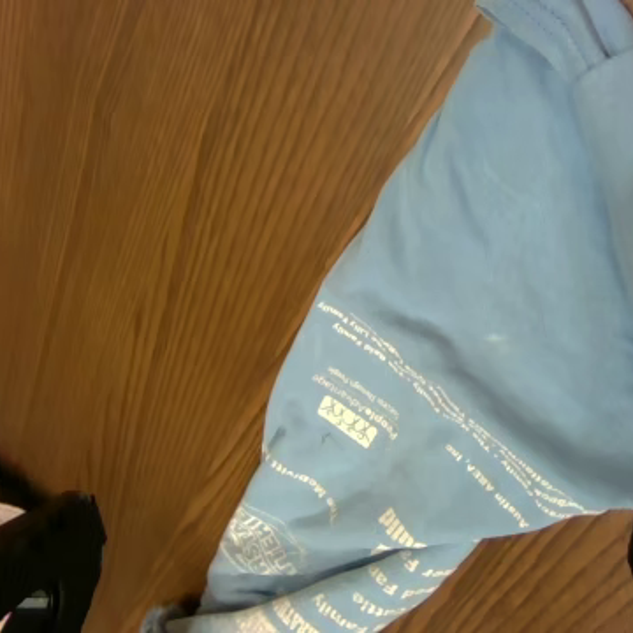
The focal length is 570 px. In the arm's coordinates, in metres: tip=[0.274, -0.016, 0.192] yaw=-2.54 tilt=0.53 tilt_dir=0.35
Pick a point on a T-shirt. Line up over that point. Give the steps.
T-shirt: at (545, 317)
Where the gripper would land: (585, 278)
Offset right in the picture ≈ -0.016 m
Offset up in the picture ≈ -0.022 m
Picture right, in the arm's axes = (cos(yaw), sin(yaw)) = (cos(-2.54), sin(-2.54)) = (-0.824, -0.566)
Picture up, in the arm's axes = (-sin(yaw), cos(yaw)) = (0.566, -0.824)
Move = offset right × picture right + offset up × picture up = -0.016 × (-0.824, -0.566) + (-0.022) × (0.566, -0.824) = (0.001, 0.027) m
Target = tip + move = (0.274, -0.016) + (0.001, 0.027) = (0.275, 0.011) m
Length of the move = √(0.001² + 0.027²) = 0.027 m
Lined up before the move (within 0.02 m)? 0.027 ≥ 0.02, so no
